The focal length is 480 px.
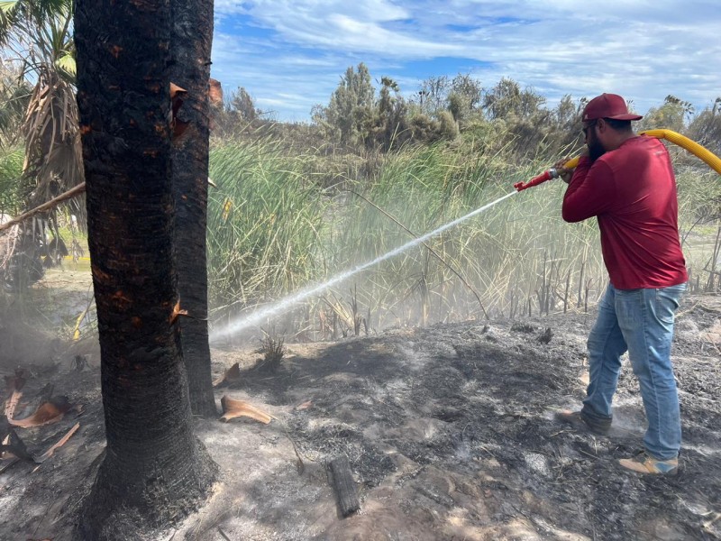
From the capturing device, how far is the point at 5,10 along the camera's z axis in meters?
4.99

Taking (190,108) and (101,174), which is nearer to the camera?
(101,174)

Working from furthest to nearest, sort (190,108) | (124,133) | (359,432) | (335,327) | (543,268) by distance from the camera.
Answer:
1. (543,268)
2. (335,327)
3. (359,432)
4. (190,108)
5. (124,133)

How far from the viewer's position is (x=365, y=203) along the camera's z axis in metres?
6.66

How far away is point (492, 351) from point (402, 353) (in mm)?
819

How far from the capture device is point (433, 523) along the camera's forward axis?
224 centimetres

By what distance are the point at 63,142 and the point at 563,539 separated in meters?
5.00

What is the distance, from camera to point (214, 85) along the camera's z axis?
2.79 m

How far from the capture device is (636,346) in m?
2.84

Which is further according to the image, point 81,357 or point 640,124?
point 640,124

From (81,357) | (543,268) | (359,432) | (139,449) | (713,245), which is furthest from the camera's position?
(713,245)

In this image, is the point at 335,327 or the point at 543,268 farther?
the point at 543,268

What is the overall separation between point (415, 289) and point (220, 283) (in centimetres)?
253

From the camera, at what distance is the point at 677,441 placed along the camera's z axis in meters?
2.79

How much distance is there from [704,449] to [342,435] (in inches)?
91.2

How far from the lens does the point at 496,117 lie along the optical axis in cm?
1227

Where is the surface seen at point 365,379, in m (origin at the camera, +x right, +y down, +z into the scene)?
(0.04, 0.86, 3.79)

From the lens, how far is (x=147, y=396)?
6.42 ft

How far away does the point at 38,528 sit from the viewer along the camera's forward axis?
2.19 meters

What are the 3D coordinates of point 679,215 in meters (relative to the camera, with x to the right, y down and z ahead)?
(6.45, -1.10, 9.70)

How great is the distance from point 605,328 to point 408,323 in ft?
11.3

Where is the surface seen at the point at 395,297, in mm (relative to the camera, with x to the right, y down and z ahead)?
(472, 362, 6535)

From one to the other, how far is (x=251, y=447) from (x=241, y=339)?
2.86 meters
